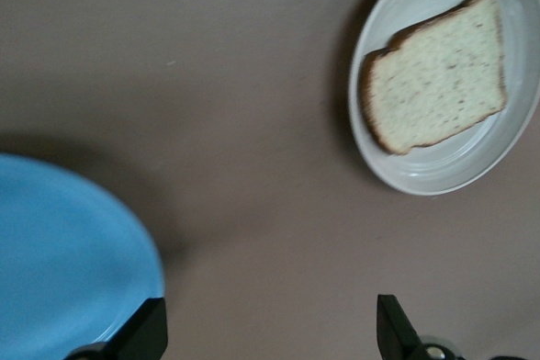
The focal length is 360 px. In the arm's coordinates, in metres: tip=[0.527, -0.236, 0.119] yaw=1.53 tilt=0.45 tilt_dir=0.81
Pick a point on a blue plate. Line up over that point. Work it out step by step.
Blue plate: at (65, 257)
Spot straight below the gripper: (227, 194)
Gap right in the picture ~ -0.113 m
Gap up in the picture ~ -0.022 m
Picture right, in the arm's axes = (cos(yaw), sin(yaw)) = (cos(1.53), sin(1.53)) = (0.041, 0.999)
Picture up, in the arm's axes = (-sin(yaw), cos(yaw)) = (-0.999, 0.041)
Move = gap right * picture right + gap up * picture up = -0.113 * (0.041, 0.999) + (-0.022) * (-0.999, 0.041) = (0.017, -0.114) m
Target = tip + move = (0.527, -0.236) + (0.017, -0.114) = (0.544, -0.350) m
Length of the move = sqrt(0.017**2 + (-0.114)**2) = 0.115 m
Lined up before the move (within 0.02 m)? 0.115 >= 0.02, so no
